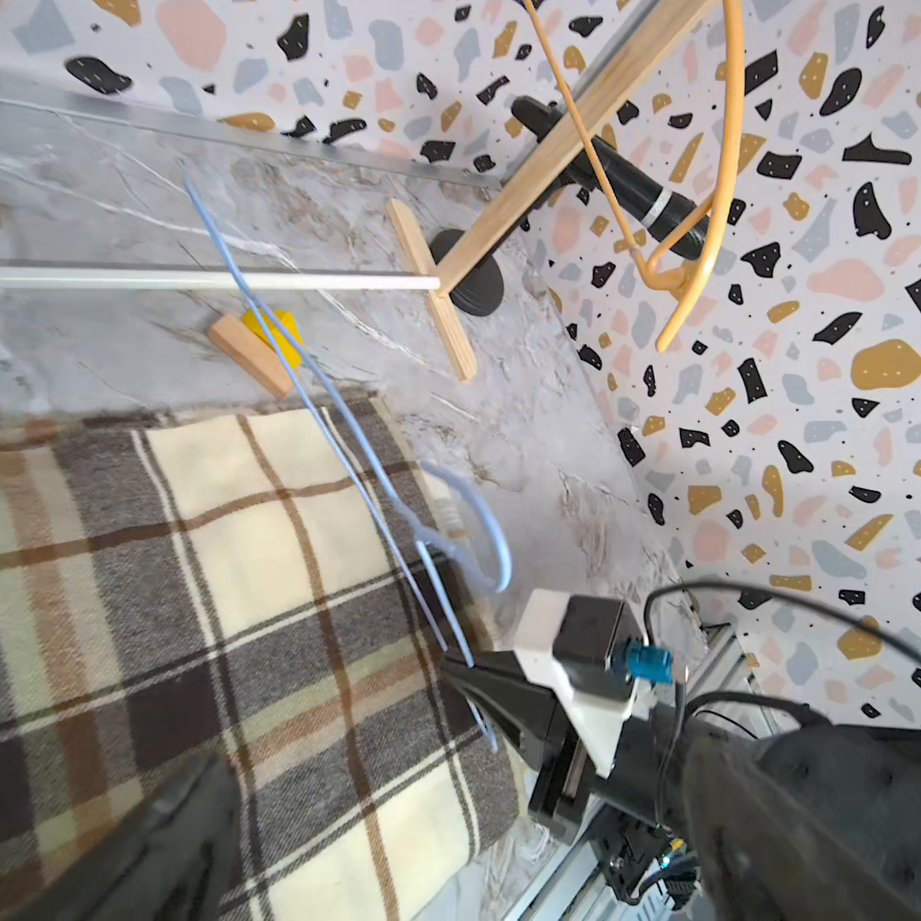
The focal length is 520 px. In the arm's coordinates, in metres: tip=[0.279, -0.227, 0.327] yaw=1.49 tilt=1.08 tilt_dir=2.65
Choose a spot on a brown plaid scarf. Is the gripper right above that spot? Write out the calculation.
Brown plaid scarf: pixel (18, 622)
Where the gripper would land: (163, 767)
Offset right in the image ~ -0.089 m
Offset up in the image ~ 0.065 m
Image right, in the arm's axes = (cos(yaw), sin(yaw)) = (cos(1.49), sin(1.49)) = (0.081, 0.997)
Image up, in the arm's axes = (-sin(yaw), cos(yaw)) = (-0.997, 0.081)
Move = offset right * image right + offset up * image up = -0.089 * (0.081, 0.997) + 0.065 * (-0.997, 0.081) = (-0.072, -0.083) m
Goal = tip + move = (0.279, -0.227) + (-0.072, -0.083) = (0.207, -0.310) m
Length of the move = sqrt((-0.072)**2 + (-0.083)**2) = 0.110 m
Lined up (within 0.02 m)? 0.110 >= 0.02, so no
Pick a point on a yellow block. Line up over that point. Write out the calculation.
Yellow block: pixel (284, 315)
Where the gripper would land: (163, 767)
Offset right in the image ~ 0.017 m
Offset up in the image ~ 0.336 m
Image right, in the arm's axes = (cos(yaw), sin(yaw)) = (cos(1.49), sin(1.49)) = (0.081, 0.997)
Image up, in the arm's axes = (-sin(yaw), cos(yaw)) = (-0.997, 0.081)
Move = offset right * image right + offset up * image up = 0.017 * (0.081, 0.997) + 0.336 * (-0.997, 0.081) = (-0.334, 0.044) m
Goal = tip + move = (0.279, -0.227) + (-0.334, 0.044) = (-0.055, -0.183) m
Length of the move = sqrt((-0.334)**2 + 0.044**2) = 0.337 m
Lined up before the move (within 0.02 m)? 0.337 >= 0.02, so no
